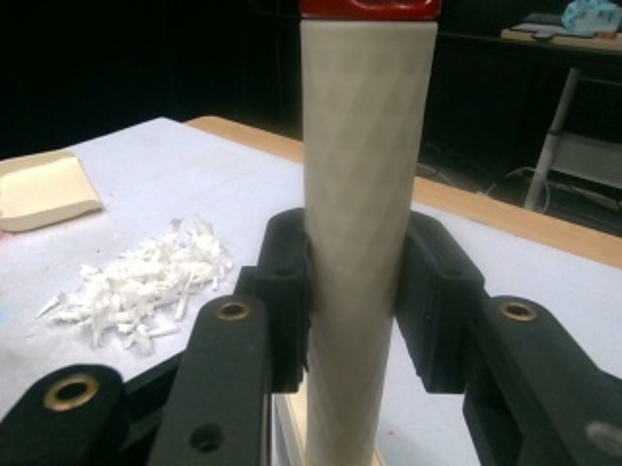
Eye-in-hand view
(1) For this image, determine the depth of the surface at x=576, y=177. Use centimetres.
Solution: 157.9 cm
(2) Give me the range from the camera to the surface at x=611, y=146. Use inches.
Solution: 56.6 in
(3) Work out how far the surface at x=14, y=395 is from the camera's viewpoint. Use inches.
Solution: 10.7 in
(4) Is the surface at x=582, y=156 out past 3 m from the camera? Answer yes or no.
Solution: No
